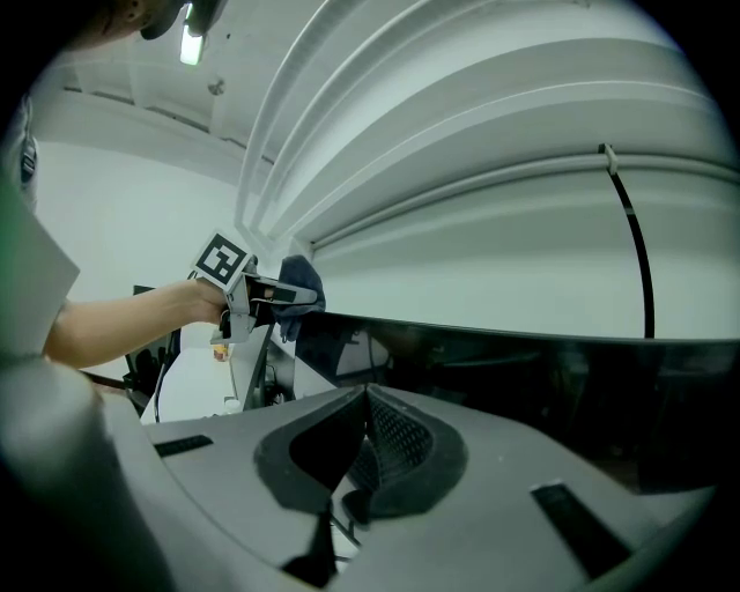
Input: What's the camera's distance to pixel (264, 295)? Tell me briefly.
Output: About 23.1 cm from the camera.
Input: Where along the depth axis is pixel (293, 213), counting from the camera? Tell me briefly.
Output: Approximately 129.6 cm.
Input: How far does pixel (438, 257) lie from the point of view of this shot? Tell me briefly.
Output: Around 59.7 cm.
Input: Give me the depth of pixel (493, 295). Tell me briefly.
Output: 44.1 cm.
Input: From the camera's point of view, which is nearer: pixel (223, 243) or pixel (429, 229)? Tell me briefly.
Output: Looks like pixel (223, 243).
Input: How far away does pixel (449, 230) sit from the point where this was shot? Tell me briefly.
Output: 58.1 cm from the camera.
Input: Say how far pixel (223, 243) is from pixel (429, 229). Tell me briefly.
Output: The distance is about 65.7 cm.
